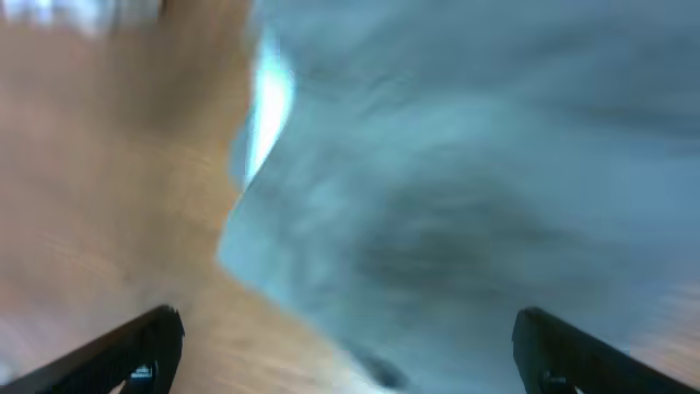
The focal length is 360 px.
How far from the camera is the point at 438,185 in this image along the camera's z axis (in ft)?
0.789

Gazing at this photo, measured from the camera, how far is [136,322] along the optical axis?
7.9 cm

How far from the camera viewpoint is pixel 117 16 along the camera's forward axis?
0.372 m

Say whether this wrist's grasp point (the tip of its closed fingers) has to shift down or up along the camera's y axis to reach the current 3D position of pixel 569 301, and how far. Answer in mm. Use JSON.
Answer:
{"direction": "down", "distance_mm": 29}

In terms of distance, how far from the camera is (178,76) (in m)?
0.341

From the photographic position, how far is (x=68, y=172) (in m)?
0.440

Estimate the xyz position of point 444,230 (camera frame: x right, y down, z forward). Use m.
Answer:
(0.066, 0.024, 0.241)

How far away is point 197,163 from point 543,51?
0.966 ft

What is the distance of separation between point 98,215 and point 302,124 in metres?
0.301

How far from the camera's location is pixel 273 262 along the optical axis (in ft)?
1.005

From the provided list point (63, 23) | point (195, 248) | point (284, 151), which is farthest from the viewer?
point (63, 23)

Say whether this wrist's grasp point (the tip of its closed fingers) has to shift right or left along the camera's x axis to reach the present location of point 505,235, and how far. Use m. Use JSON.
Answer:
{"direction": "right", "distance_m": 0.101}

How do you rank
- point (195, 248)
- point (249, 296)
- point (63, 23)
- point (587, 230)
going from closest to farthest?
point (587, 230), point (249, 296), point (195, 248), point (63, 23)

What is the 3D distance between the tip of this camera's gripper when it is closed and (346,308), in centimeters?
19.1

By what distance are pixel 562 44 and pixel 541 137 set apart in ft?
0.176

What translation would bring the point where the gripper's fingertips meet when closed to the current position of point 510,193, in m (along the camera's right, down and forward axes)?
(0.102, -0.036, 0.126)

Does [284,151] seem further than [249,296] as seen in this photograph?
No

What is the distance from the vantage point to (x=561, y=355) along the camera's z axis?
0.245 feet

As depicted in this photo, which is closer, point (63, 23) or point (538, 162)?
point (538, 162)

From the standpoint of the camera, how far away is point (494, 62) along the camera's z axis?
0.219 metres

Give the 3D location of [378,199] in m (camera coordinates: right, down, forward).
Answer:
(0.023, 0.003, 0.260)

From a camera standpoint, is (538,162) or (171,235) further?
(171,235)

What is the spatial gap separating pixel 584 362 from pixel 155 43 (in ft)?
1.356

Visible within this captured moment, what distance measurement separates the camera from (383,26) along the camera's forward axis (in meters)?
0.249

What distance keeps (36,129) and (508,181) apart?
572mm

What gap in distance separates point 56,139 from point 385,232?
0.450m

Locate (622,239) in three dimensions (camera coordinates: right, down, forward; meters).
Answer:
(0.155, 0.025, 0.197)
